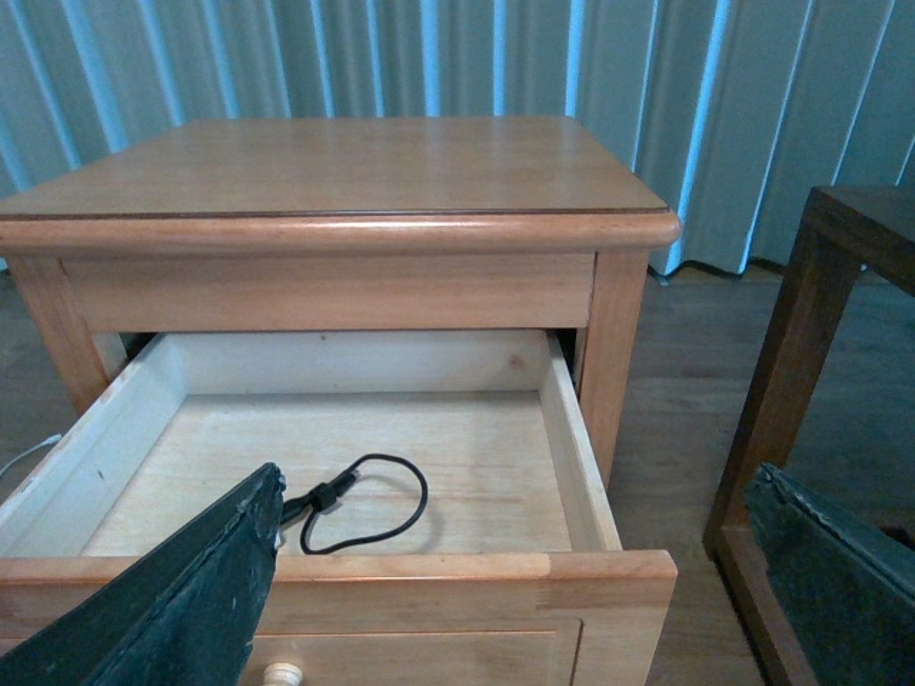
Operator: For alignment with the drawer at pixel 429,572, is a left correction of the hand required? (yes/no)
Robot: Yes
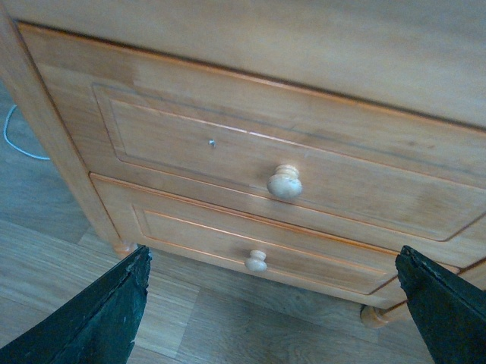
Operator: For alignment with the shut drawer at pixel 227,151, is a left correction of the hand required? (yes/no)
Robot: Yes
